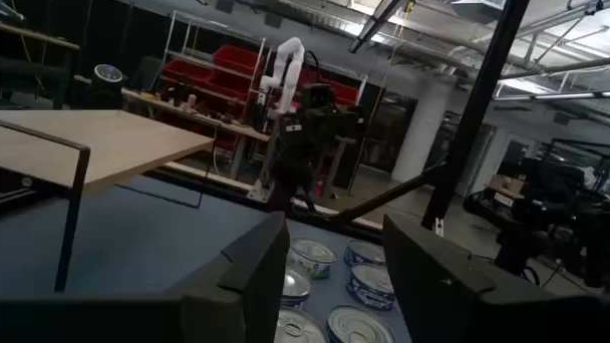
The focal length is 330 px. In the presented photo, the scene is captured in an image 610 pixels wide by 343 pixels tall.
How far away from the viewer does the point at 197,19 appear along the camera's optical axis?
4025 mm

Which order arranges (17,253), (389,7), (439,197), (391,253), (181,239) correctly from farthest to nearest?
(389,7)
(439,197)
(181,239)
(17,253)
(391,253)

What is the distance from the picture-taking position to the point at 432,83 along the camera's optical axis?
4.60 meters

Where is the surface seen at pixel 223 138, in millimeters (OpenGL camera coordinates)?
(-770, 307, -3079)

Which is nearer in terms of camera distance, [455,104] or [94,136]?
[94,136]

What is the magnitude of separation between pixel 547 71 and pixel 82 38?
18.023 ft

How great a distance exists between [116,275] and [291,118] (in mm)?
367

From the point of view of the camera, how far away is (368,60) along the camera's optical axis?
15.095 ft

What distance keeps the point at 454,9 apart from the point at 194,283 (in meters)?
4.39

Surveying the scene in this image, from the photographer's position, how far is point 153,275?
16.55 inches

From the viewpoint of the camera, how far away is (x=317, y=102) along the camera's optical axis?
64.0 centimetres

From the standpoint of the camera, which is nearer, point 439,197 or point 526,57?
point 439,197

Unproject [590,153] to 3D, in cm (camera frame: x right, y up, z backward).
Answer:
(380.0, 23.4, -422.2)

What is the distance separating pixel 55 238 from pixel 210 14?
14.668 ft

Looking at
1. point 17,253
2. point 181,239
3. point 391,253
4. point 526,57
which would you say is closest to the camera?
point 391,253

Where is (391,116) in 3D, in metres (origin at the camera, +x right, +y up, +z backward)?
(1.256, 0.790, -4.678)

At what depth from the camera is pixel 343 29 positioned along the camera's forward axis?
14.555ft

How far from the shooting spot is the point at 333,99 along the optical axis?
65.0 cm

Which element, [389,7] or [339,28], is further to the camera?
[339,28]

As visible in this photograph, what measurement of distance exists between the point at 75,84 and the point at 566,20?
493.3cm

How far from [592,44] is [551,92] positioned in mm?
803

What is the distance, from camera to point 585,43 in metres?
3.65

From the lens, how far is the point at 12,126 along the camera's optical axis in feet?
0.83
